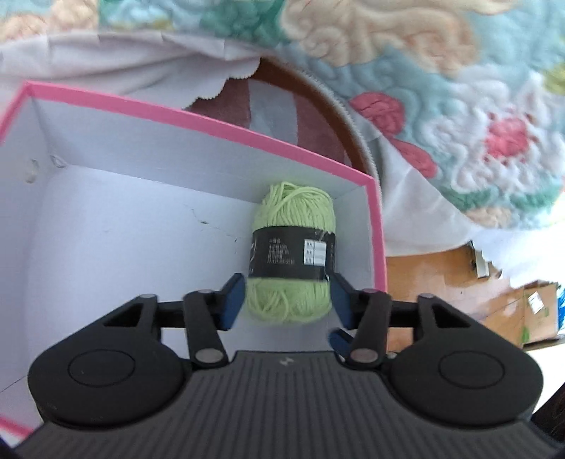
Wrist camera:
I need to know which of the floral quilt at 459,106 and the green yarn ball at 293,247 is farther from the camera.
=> The green yarn ball lies farther out.
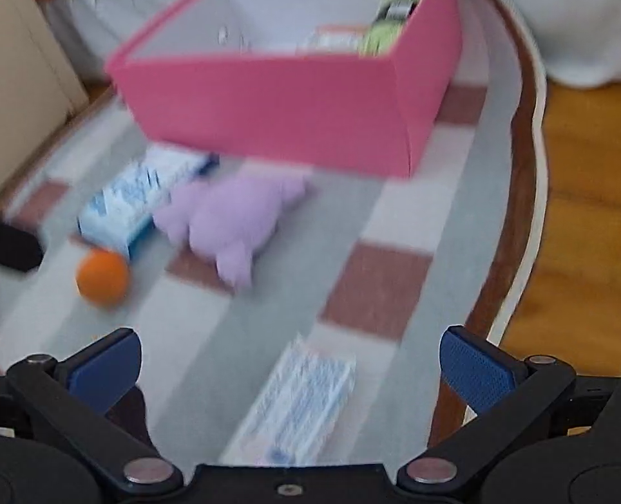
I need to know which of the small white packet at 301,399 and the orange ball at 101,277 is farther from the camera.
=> The orange ball lies farther out.
